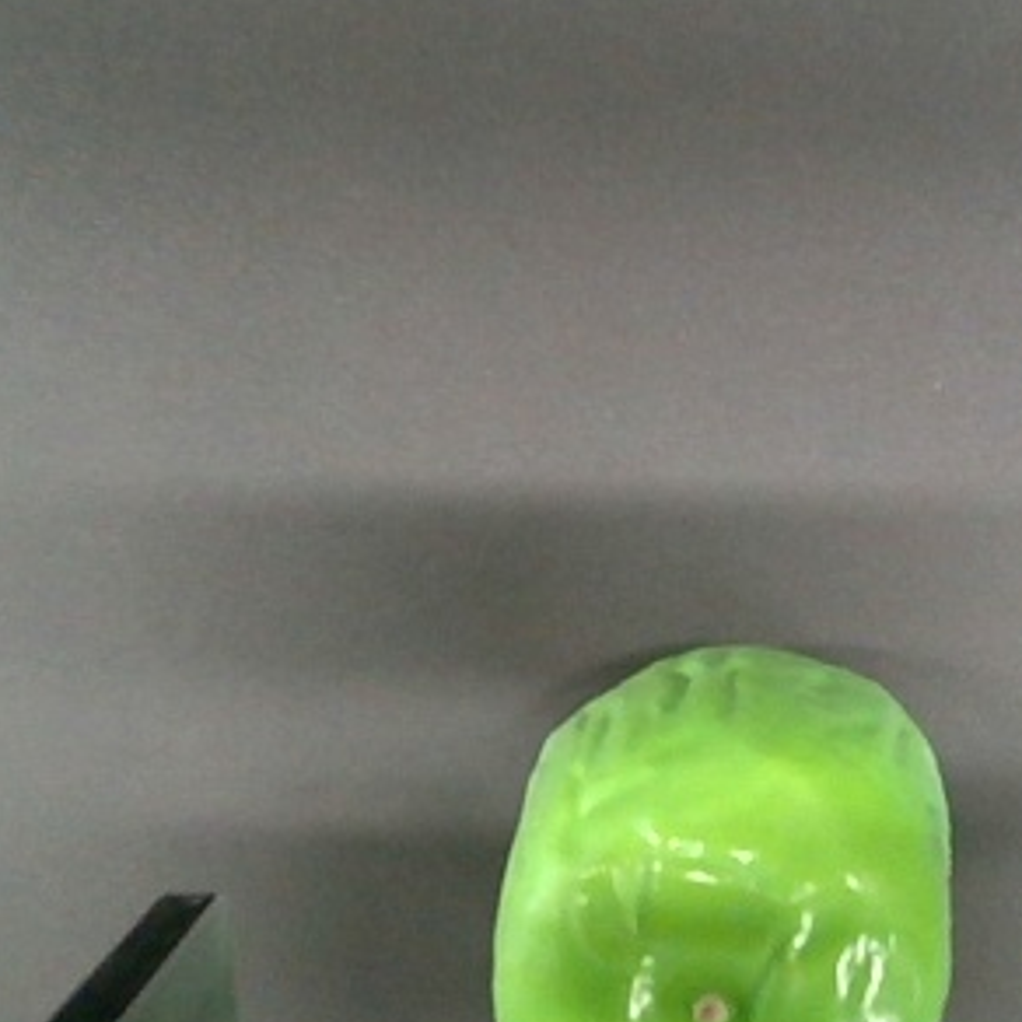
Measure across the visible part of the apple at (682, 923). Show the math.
Actual size: about 6.1 cm
Edges: (495, 923), (950, 923)
Size in pixels = 950 - 495 = 455 px
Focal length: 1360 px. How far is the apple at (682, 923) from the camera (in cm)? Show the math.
Distance from the camera = focal length * actual size / size in pixels = 1360 * 6.1 / 455 = 18.2 cm
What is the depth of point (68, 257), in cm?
23.8
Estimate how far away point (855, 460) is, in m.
0.23
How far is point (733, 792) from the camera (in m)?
0.18
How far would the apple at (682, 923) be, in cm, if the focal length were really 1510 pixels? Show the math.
Distance from the camera = focal length * actual size / size in pixels = 1510 * 6.1 / 455 = 20.2 cm
